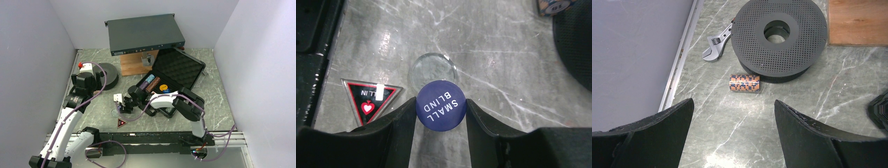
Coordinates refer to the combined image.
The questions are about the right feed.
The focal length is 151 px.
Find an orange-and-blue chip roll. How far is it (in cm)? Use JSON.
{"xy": [744, 83], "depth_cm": 33.6}
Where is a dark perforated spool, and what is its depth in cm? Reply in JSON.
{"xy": [778, 39], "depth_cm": 38.2}
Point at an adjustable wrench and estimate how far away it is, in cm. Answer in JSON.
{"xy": [716, 45], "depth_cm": 39.4}
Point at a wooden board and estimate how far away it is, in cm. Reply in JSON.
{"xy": [857, 21], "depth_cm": 34.7}
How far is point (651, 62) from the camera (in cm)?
38.3
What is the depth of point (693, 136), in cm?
37.2
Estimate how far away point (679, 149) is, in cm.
11.5
